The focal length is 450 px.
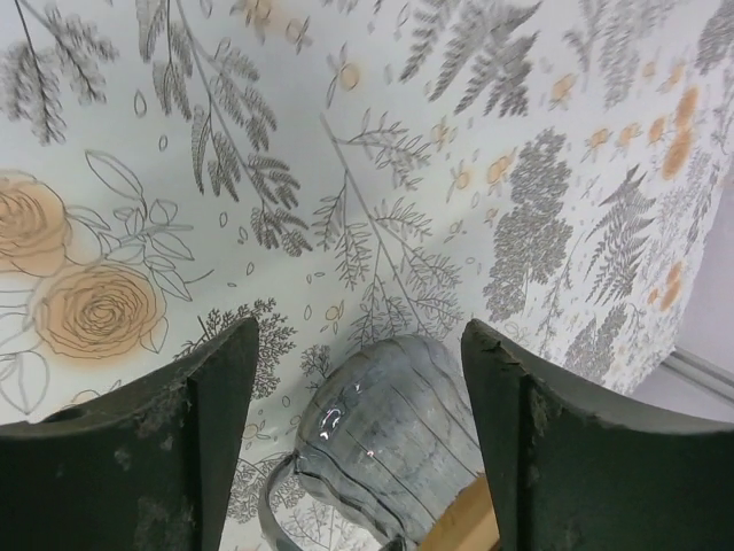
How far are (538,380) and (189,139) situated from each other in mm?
131

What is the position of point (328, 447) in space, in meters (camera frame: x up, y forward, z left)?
(-0.082, 0.217, 0.018)

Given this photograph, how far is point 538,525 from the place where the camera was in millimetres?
88

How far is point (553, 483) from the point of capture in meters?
0.081

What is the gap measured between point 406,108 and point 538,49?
87mm

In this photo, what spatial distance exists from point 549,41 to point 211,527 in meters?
0.255

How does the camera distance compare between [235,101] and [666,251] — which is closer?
[235,101]

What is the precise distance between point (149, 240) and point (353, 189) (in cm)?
8.6

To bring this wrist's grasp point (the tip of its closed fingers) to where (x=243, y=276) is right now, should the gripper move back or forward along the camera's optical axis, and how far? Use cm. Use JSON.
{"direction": "forward", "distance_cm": 3.6}

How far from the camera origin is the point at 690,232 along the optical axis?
469 millimetres

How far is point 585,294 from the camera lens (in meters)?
0.383

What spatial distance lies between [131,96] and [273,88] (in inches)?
1.85

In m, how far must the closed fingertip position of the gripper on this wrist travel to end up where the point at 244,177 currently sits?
0.072

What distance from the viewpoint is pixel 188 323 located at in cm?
18.0

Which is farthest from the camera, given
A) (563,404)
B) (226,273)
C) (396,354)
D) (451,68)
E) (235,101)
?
(396,354)

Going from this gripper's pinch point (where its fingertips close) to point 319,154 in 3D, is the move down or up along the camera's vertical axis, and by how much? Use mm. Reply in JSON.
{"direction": "up", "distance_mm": 67}

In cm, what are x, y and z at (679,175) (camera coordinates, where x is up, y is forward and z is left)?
(9.0, 39.2, -27.7)

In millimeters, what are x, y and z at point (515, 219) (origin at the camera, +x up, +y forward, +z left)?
(35, 278, -93)

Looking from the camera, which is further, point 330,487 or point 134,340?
point 330,487

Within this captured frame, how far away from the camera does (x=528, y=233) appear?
0.292 meters

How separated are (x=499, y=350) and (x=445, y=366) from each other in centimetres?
13.0

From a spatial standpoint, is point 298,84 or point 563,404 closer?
point 563,404

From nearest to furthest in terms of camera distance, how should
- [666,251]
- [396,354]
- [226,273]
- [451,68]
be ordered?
[226,273] → [451,68] → [396,354] → [666,251]

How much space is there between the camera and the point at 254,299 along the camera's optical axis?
0.193 metres

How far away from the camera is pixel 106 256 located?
15.1 centimetres

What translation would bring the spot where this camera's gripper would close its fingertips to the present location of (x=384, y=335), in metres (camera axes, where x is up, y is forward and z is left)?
(-0.015, 0.103, -0.013)

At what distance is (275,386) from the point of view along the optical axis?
8.72 inches
